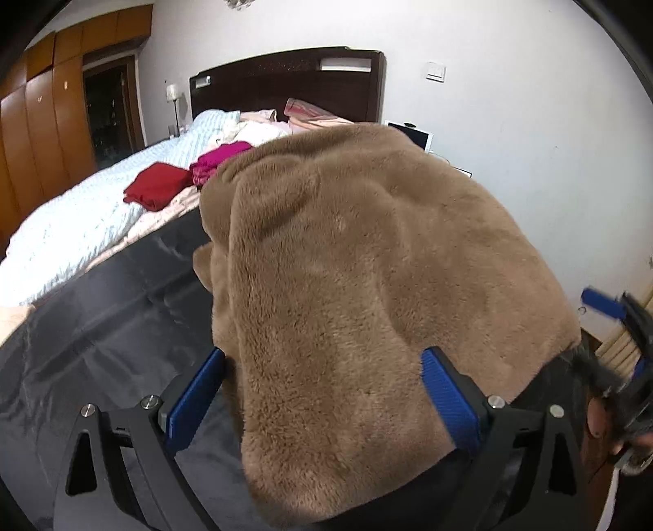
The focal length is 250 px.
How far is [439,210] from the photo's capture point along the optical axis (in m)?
0.153

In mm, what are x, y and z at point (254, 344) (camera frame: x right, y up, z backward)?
(-28, -27, -100)

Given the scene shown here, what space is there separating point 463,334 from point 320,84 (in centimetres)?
143.9

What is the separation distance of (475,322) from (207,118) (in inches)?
69.18

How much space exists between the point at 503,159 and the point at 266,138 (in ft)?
3.755

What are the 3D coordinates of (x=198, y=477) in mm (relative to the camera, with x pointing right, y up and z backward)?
(-98, -156, -135)

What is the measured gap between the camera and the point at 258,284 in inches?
4.53

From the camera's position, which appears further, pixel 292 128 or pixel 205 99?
pixel 205 99

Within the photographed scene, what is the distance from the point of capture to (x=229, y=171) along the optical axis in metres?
0.179

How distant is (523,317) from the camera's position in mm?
118

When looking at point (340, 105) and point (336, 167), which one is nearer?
point (336, 167)

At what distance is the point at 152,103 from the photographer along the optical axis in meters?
2.005

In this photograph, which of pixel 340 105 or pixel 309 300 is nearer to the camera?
pixel 309 300

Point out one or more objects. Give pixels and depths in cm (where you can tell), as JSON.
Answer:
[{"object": "unlabelled brown fleece", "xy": [347, 266], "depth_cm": 12.7}, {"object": "dark sheet", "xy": [102, 335]}]

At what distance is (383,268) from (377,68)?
1250 millimetres

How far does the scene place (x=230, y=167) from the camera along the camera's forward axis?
0.181 m

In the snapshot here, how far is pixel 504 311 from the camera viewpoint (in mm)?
120

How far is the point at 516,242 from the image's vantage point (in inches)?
5.49
